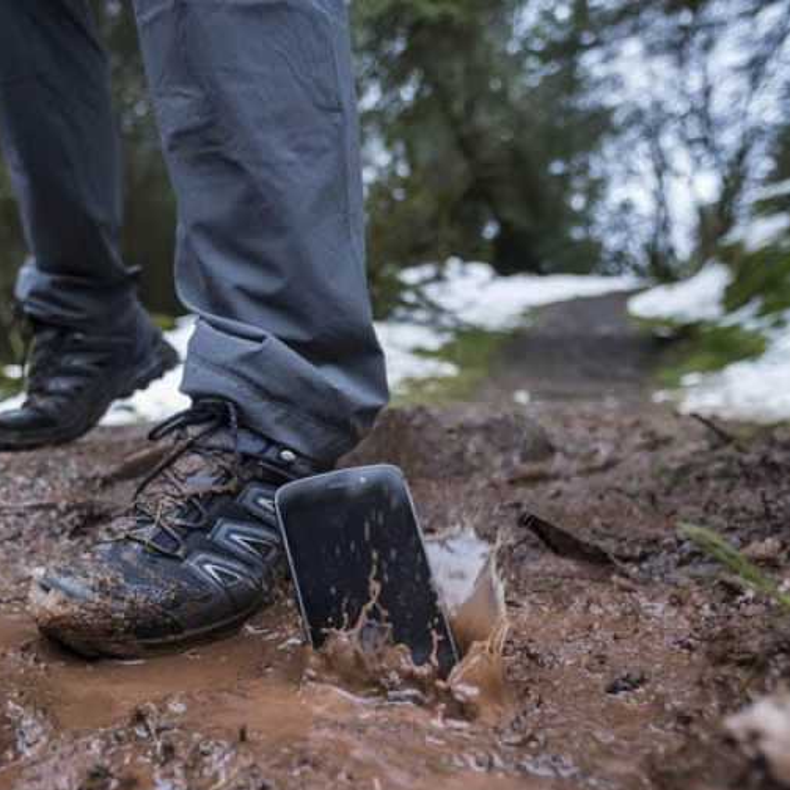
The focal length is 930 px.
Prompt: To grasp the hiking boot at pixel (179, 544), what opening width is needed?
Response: approximately 10.8 centimetres

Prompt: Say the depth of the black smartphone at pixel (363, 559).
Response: approximately 55.9 centimetres

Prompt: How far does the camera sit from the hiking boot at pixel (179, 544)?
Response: approximately 60.6 centimetres

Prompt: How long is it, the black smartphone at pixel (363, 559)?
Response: approximately 14.4 centimetres

